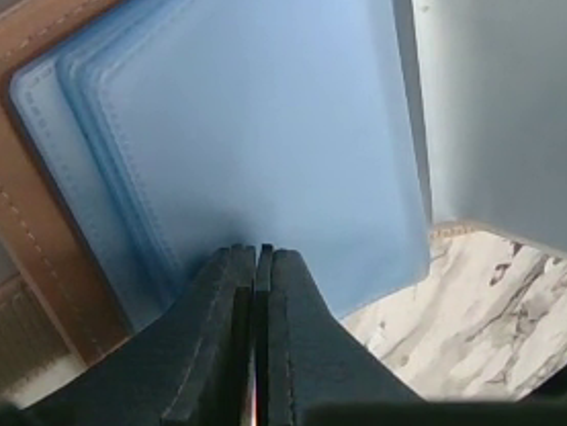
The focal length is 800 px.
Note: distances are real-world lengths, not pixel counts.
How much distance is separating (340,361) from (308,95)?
5.8cm

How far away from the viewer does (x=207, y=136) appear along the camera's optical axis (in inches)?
4.94

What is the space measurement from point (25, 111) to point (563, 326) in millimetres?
271

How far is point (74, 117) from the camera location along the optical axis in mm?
111

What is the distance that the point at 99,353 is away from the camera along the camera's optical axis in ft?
0.453

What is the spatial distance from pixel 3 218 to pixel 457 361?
0.188 m

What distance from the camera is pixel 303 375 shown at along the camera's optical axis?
88 millimetres

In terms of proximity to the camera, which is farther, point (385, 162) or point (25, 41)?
point (385, 162)

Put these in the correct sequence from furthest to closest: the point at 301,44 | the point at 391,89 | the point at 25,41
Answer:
1. the point at 391,89
2. the point at 301,44
3. the point at 25,41

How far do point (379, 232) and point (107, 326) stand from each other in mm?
62

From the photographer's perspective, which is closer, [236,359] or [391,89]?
[236,359]

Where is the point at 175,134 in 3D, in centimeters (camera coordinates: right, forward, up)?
(-1.6, 12.0, 1.2)

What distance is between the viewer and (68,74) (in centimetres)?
10.5

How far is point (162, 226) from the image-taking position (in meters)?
0.128

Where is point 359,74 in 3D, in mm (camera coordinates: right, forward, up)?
(14, 143, 25)

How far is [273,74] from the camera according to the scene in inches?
5.10

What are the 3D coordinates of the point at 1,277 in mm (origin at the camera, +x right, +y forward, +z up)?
(-45, 128, -10)

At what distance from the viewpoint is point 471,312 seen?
257mm

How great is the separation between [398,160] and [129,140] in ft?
0.217

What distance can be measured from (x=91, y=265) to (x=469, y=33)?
81mm

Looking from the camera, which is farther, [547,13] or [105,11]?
[547,13]

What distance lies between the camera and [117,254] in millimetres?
128

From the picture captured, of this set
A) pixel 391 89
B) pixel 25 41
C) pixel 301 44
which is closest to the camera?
pixel 25 41
